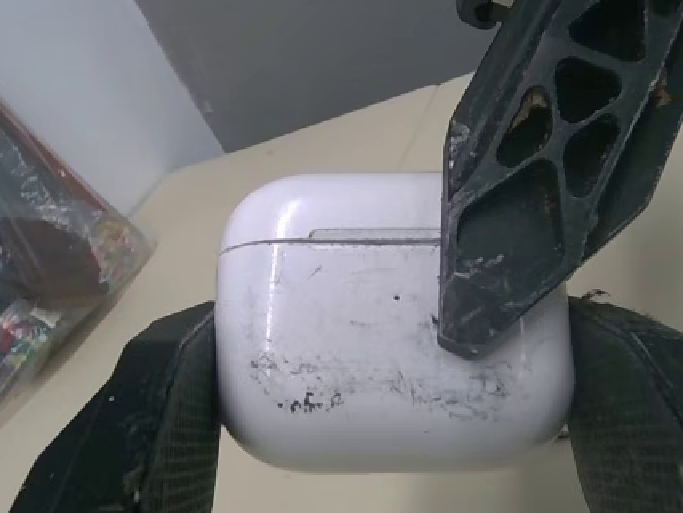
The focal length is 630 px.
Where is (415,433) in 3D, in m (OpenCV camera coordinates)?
(0.009, 0.023, 0.081)

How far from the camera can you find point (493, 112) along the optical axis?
0.082m

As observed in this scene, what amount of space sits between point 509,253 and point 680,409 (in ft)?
0.091

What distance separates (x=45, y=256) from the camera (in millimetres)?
501

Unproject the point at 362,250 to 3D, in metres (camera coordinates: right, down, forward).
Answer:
(0.003, -0.001, 0.088)

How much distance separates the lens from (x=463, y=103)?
8.9 centimetres

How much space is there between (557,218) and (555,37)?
23mm

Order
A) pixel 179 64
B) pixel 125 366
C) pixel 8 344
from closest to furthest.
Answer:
pixel 125 366 < pixel 8 344 < pixel 179 64

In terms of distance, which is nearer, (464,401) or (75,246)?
(464,401)

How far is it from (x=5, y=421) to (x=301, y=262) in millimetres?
470

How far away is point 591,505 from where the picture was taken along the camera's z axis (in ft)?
0.276

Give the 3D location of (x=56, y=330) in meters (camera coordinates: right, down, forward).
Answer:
(-0.218, 0.057, 0.481)

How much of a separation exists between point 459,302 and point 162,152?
76.5 cm

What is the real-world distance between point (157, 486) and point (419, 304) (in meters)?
0.039

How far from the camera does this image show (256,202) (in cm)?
9.6

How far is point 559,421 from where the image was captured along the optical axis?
84 mm

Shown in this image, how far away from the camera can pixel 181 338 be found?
83mm

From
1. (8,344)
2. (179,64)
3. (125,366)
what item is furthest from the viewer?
(179,64)

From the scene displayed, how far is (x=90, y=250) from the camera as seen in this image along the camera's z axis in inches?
21.24

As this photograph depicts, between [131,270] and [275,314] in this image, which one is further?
[131,270]

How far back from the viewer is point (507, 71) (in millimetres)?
81

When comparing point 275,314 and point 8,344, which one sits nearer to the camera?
point 275,314

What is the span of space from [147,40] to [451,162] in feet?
2.641
